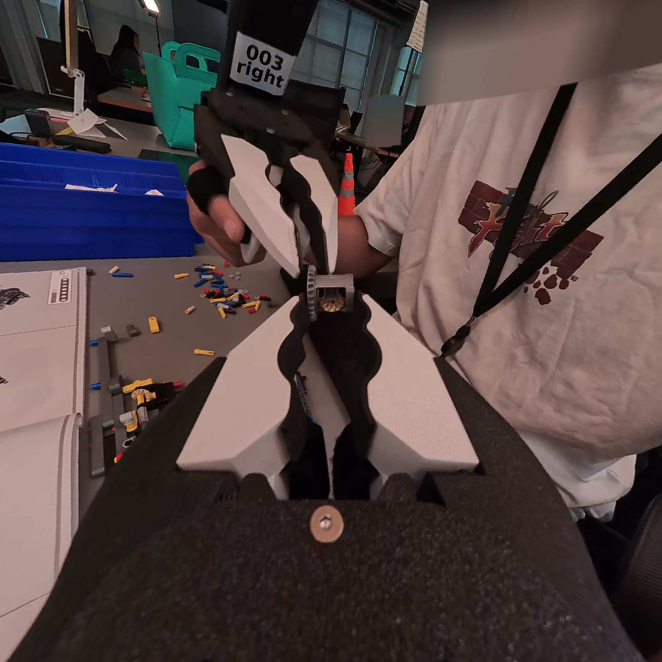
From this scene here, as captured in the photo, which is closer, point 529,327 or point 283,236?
point 283,236

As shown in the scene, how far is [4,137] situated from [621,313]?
3.517 ft

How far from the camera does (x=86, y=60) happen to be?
9.666 feet

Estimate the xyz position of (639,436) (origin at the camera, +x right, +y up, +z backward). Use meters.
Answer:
(0.284, -0.097, -0.256)

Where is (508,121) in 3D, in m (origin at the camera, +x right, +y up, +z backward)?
(0.194, 0.229, -0.304)

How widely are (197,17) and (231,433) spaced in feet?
23.244

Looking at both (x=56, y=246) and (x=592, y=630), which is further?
(x=56, y=246)

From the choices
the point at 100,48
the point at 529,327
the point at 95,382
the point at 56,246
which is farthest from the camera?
the point at 100,48

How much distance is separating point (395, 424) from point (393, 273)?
1.829 ft

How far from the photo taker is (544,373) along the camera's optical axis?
11.66 inches

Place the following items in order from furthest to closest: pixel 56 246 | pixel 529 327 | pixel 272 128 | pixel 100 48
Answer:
pixel 100 48
pixel 56 246
pixel 529 327
pixel 272 128

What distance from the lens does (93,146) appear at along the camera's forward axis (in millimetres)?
836

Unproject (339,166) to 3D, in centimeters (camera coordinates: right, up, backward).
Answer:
(11.9, 241.8, -407.0)

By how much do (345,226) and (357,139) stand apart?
381.8 cm

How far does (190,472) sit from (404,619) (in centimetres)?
4.8

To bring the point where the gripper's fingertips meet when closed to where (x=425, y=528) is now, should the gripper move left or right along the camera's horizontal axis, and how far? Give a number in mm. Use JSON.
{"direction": "right", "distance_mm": 17}

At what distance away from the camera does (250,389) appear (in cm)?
8.3

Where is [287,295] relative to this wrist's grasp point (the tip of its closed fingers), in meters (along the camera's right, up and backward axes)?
(-0.071, 0.043, -0.301)

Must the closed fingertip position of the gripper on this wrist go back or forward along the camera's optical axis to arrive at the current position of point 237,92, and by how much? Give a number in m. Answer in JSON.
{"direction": "forward", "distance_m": 0.045}

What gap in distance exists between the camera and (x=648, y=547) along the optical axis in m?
0.274

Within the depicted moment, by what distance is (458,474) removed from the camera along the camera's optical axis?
62 mm

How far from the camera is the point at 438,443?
0.068m

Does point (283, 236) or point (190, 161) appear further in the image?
point (190, 161)

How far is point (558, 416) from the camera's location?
293 mm

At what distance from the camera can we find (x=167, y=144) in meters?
1.125

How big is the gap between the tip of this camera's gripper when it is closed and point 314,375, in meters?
0.195

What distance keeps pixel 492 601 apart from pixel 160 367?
0.330 m
